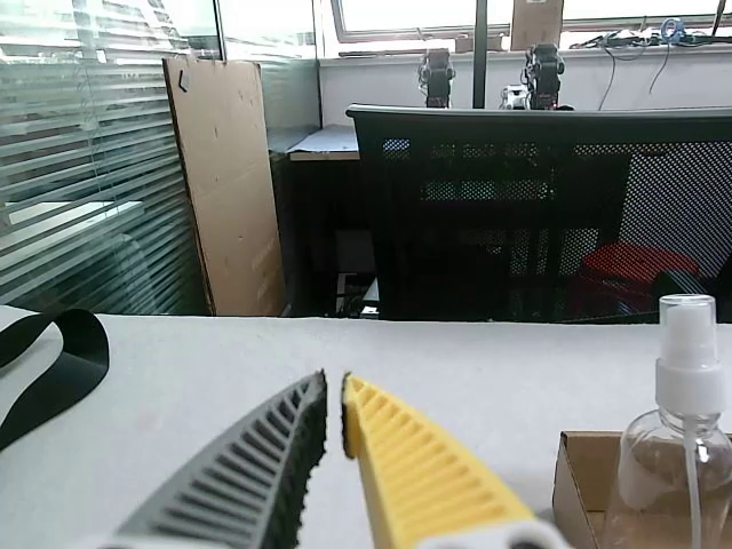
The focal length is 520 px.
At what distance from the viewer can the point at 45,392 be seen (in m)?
0.386

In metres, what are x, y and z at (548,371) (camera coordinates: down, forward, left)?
(0.077, 0.400, -0.147)

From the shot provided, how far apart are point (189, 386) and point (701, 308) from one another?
331 millimetres

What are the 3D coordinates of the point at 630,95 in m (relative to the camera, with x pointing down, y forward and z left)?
(-0.594, 1.756, -0.924)

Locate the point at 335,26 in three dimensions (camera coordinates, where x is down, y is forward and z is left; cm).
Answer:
(-85.7, 182.0, 7.8)

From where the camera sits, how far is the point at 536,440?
339 millimetres

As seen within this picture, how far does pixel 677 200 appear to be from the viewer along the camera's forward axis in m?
0.607

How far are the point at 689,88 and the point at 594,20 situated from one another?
0.389 m

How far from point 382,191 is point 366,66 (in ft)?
4.215

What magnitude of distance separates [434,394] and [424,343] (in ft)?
0.199

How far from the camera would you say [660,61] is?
5.539 ft

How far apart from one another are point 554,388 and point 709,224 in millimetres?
385

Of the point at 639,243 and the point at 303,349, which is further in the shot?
the point at 639,243

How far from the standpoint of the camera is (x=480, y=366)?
40.3cm

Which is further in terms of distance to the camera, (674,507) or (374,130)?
(374,130)

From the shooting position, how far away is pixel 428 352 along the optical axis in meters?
0.418

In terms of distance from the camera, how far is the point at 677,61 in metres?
1.682

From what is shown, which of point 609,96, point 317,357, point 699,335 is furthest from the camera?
point 609,96

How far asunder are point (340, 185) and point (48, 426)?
126.9cm

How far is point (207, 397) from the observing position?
375mm

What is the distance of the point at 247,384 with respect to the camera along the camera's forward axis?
1.269 feet

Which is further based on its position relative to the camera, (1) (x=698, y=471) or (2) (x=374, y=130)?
(2) (x=374, y=130)

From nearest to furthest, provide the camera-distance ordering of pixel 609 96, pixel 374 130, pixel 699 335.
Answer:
pixel 699 335
pixel 374 130
pixel 609 96
